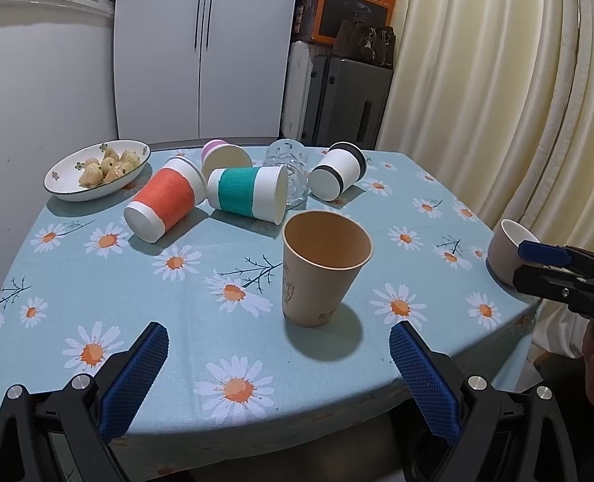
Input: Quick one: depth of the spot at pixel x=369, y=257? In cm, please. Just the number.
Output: 19.8
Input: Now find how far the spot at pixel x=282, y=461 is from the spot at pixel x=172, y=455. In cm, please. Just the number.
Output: 42.4
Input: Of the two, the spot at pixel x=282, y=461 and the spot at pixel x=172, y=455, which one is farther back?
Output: spot at pixel x=282, y=461
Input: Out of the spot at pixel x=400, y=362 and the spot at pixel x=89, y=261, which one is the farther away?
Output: spot at pixel x=89, y=261
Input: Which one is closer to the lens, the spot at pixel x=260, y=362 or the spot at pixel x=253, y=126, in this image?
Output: spot at pixel x=260, y=362
